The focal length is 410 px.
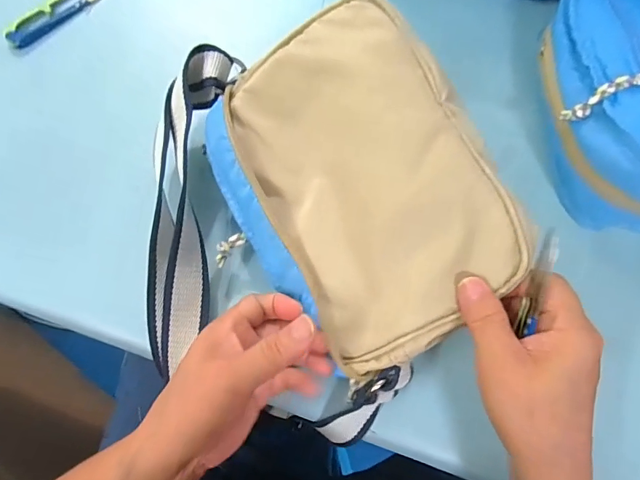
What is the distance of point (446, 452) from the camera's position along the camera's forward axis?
0.285 meters

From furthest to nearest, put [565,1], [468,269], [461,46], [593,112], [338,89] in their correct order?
[461,46], [565,1], [593,112], [338,89], [468,269]

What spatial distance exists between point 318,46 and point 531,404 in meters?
0.246

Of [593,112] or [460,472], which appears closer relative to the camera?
[460,472]

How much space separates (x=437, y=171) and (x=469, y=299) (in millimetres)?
76

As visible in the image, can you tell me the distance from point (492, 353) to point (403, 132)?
0.138 meters

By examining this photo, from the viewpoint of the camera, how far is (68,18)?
1.328ft

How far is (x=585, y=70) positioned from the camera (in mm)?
340

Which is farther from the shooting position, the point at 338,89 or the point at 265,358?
the point at 338,89

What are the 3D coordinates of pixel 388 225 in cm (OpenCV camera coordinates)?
(4.2, -0.8, 25.8)

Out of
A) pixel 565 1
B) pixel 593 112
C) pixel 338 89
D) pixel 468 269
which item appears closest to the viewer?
pixel 468 269

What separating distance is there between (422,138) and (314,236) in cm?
9.1

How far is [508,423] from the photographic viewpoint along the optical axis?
8.11 inches

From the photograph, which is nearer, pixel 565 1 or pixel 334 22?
pixel 334 22

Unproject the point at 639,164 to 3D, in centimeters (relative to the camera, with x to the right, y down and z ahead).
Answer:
(21.9, -5.0, 29.3)

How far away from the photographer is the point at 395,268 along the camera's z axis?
25.5cm

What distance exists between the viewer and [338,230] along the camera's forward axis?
273mm

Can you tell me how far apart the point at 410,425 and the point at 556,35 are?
338 millimetres

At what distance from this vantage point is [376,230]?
0.859 ft

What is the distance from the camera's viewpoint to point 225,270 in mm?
327

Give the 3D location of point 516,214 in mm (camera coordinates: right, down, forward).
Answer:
(108, -13, 232)

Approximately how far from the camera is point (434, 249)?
0.244m

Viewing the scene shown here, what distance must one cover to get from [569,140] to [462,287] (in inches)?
7.07
